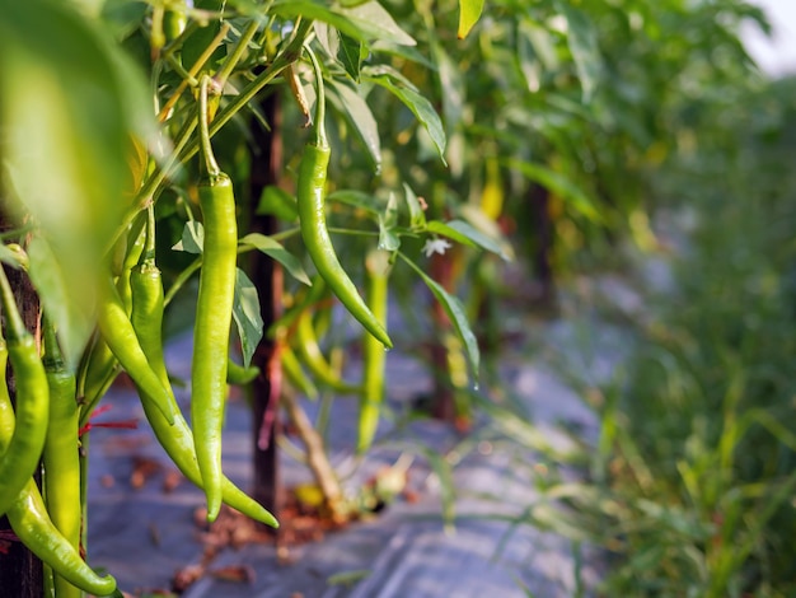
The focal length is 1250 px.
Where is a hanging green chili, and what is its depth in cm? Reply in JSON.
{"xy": [214, 312], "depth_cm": 43.7}
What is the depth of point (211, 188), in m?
0.426
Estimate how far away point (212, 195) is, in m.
0.427
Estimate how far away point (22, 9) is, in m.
0.288
